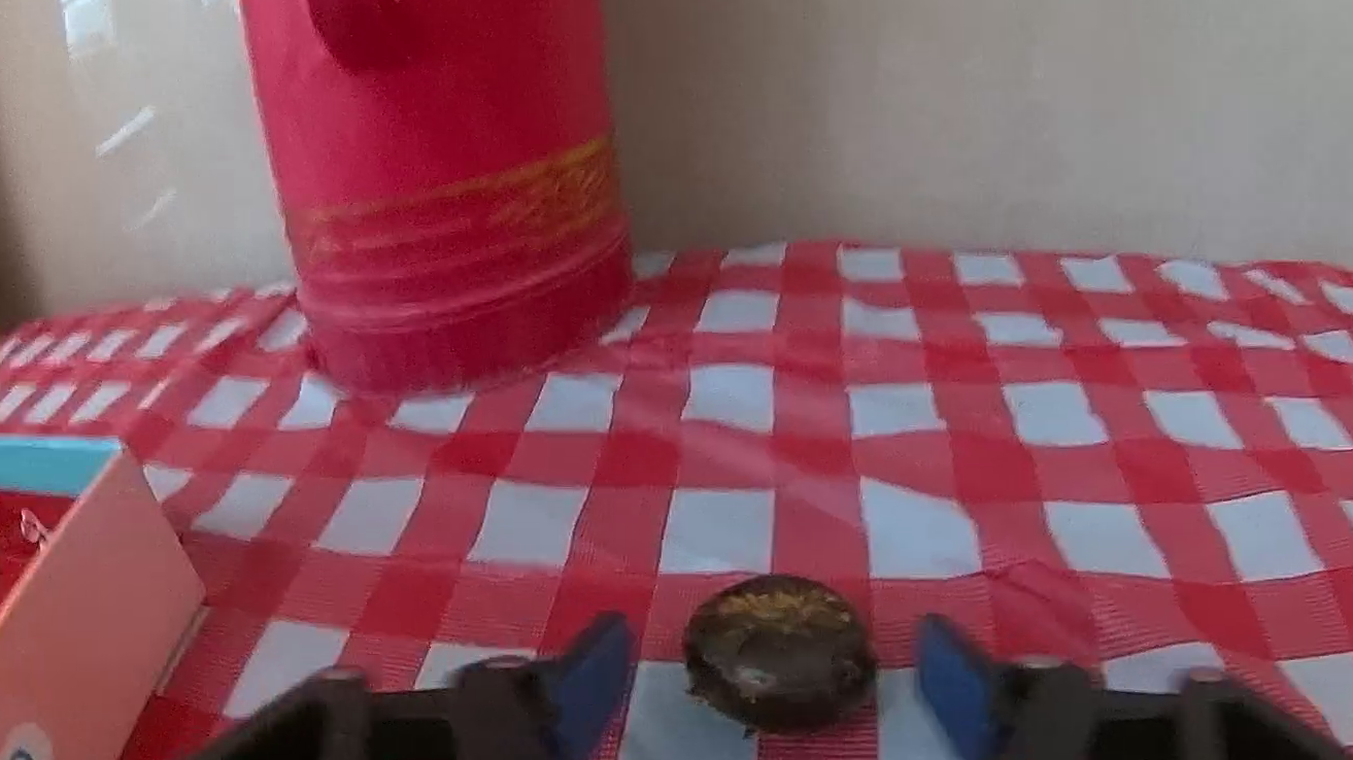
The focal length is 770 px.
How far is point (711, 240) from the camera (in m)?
0.39
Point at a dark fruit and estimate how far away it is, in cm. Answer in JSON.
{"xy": [780, 652], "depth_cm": 14.9}
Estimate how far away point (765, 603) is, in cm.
15.7
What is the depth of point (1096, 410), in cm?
24.7
